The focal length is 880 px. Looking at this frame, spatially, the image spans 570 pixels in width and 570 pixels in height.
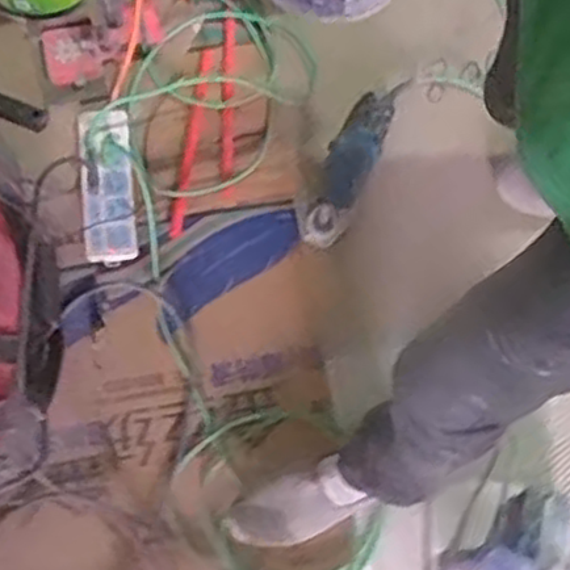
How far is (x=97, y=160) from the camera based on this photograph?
4.238ft

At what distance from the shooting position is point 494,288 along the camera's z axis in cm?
74.1

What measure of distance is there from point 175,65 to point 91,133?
175 millimetres

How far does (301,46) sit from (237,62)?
0.106 meters

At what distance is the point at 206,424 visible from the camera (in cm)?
125.9

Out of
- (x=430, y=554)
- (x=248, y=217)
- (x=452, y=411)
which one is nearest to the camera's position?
(x=452, y=411)

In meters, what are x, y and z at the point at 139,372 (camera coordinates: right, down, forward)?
(-0.206, 0.122, 1.273)

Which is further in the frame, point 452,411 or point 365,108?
point 365,108

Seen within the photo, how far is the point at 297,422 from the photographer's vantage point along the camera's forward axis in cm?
125.4

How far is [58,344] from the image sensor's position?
1.255 meters

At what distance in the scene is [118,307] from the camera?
1284 mm

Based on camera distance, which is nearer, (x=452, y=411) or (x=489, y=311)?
(x=489, y=311)

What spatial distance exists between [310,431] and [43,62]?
0.682 meters

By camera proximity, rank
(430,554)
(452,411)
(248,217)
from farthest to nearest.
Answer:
(248,217) → (430,554) → (452,411)

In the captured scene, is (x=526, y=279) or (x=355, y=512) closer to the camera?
(x=526, y=279)

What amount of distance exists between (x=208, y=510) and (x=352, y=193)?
492 mm

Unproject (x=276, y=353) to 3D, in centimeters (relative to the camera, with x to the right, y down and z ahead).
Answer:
(-1.2, 9.8, 128.7)

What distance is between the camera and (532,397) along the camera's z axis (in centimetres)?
74.2

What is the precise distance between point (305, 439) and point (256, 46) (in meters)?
0.605

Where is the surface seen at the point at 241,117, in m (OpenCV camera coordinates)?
(-0.067, -0.258, 1.339)

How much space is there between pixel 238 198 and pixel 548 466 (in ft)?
1.911

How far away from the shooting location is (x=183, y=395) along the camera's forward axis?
1271mm

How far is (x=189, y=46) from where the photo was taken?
1354mm
